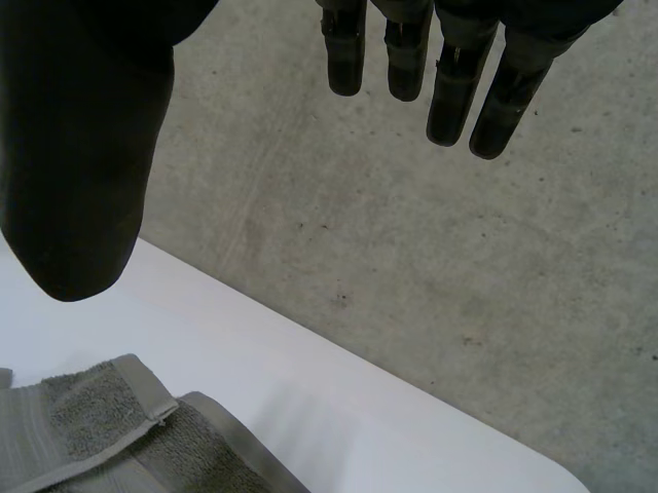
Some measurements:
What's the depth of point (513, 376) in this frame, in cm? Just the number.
61.5

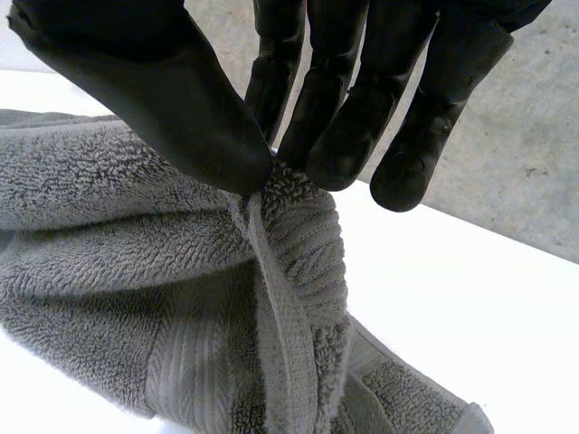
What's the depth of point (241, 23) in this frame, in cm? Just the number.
65.9

